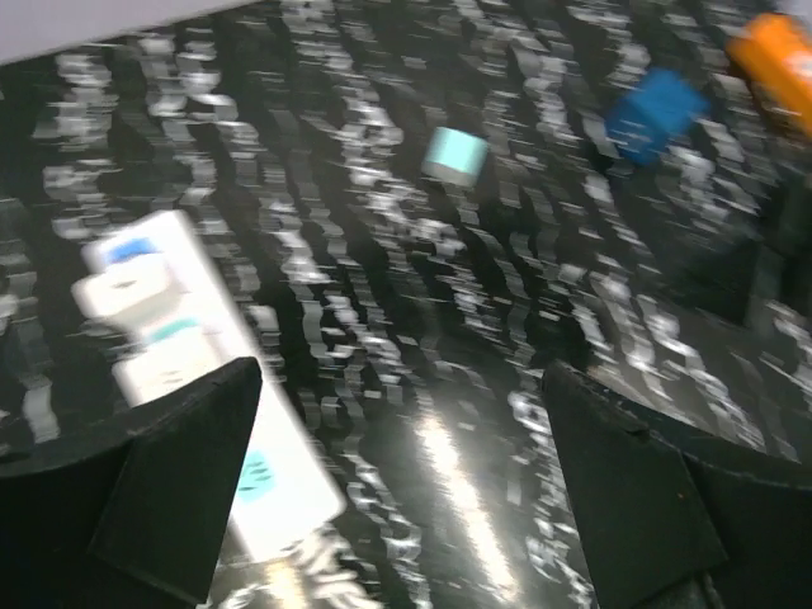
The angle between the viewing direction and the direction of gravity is 16 deg.
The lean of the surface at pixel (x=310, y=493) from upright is 86 deg.
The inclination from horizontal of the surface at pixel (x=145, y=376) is 5 deg.
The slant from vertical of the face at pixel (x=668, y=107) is 89 deg.
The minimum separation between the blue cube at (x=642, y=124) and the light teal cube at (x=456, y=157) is 13cm.
